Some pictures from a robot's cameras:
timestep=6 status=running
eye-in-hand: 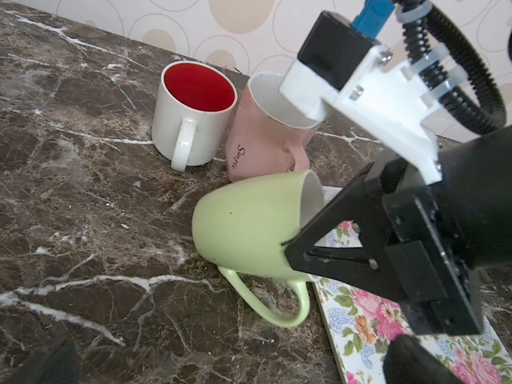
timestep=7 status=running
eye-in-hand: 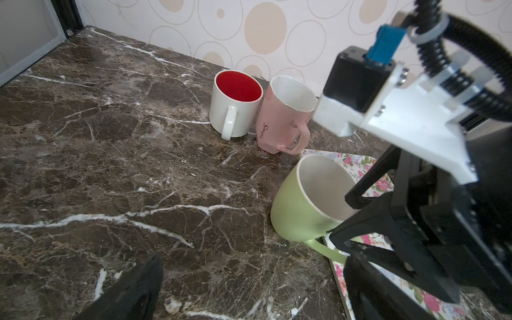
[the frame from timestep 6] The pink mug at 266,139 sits 11.6 in from the camera.
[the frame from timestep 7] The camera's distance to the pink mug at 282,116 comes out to 10.8 in.
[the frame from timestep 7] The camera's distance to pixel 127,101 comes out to 12.6 in.
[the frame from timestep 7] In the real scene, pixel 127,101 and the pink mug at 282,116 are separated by 10.7 in, point to point.
